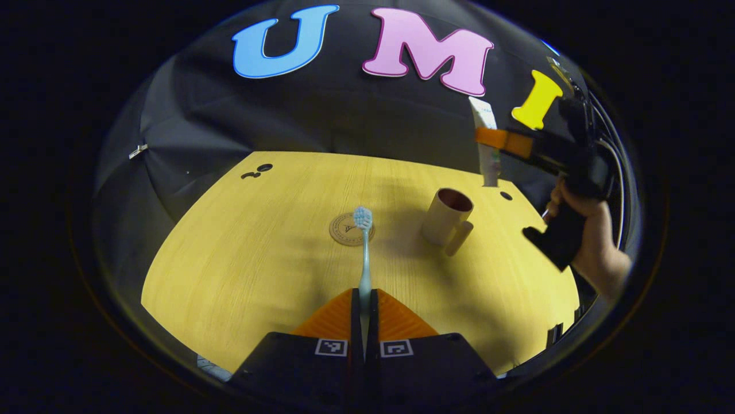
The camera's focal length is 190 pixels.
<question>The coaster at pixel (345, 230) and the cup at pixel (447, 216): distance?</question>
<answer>About 19.4 cm</answer>
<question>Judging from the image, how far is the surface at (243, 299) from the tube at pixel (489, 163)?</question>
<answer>About 40.9 cm</answer>
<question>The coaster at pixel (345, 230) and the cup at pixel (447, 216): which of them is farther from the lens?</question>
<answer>The coaster</answer>
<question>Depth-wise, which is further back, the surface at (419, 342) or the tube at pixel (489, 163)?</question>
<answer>The tube at pixel (489, 163)</answer>
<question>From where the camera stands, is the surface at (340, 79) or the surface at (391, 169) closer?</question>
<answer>The surface at (340, 79)</answer>
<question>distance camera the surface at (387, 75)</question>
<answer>About 35.7 cm</answer>
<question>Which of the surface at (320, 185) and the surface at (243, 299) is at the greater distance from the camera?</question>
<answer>The surface at (320, 185)</answer>
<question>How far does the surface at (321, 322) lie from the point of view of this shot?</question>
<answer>About 8.1 cm</answer>
